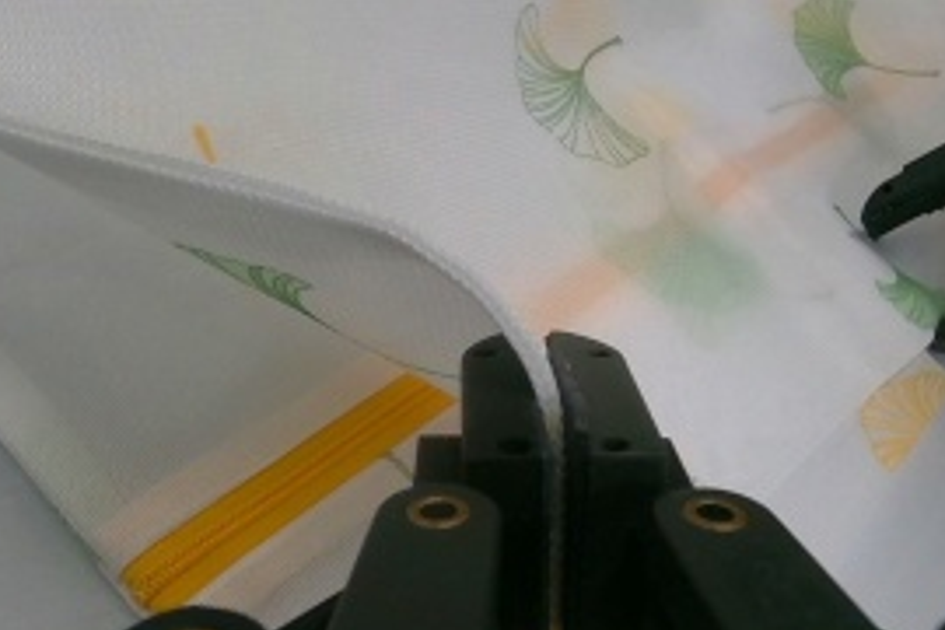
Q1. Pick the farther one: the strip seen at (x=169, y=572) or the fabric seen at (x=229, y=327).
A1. Probably the fabric.

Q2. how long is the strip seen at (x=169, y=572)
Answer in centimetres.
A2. My estimate is 7.5 centimetres.

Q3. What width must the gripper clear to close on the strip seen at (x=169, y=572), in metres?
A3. It measures about 0.011 metres.

